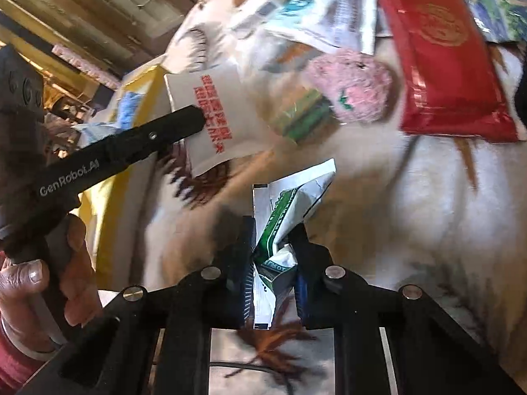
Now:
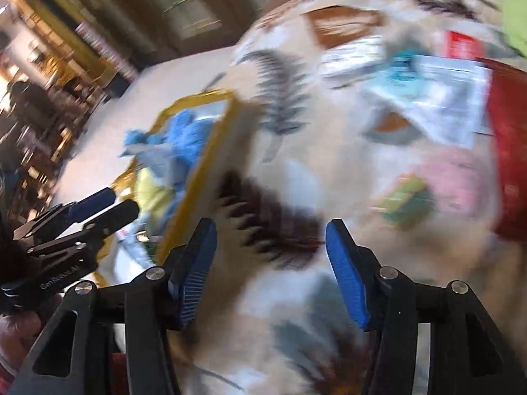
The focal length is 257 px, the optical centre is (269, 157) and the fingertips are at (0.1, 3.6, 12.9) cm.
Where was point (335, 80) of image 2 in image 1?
[241, 30]
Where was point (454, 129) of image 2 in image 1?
[347, 37]
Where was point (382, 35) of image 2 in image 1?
out of view
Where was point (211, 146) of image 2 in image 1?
[138, 116]
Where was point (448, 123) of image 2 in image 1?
[339, 32]
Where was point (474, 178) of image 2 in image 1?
[369, 75]
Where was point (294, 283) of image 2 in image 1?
[199, 217]
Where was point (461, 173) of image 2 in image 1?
[350, 71]
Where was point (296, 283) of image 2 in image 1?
[200, 215]
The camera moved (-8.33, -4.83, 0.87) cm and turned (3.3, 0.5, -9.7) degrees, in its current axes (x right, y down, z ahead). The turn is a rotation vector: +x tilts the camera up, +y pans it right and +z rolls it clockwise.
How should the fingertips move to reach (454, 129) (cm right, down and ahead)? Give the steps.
Same point in image 1: (347, 37)
Lens distortion: too large to triangulate
Depth by eye ~ 17.2 cm
Right of the camera ~ 15.5 cm
Down from the camera ~ -2.4 cm
Offset = (right, down, depth) - fingertips = (15.5, -2.4, 17.2) - (0.1, 3.6, 12.9) = (15.4, -6.0, 4.3) cm
If I closed now, would that point be between the fingertips? no
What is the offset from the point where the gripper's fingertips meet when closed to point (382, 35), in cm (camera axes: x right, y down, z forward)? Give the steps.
Same point in image 1: out of view, so can't triangulate
Depth by eye ~ 26.4 cm
Right of the camera ~ 13.7 cm
Down from the camera ~ -14.8 cm
Offset = (right, down, depth) - fingertips = (13.7, -14.8, 26.4) - (0.1, 3.6, 12.9) = (13.6, -18.4, 13.5) cm
If I closed now, would that point be between the fingertips? no
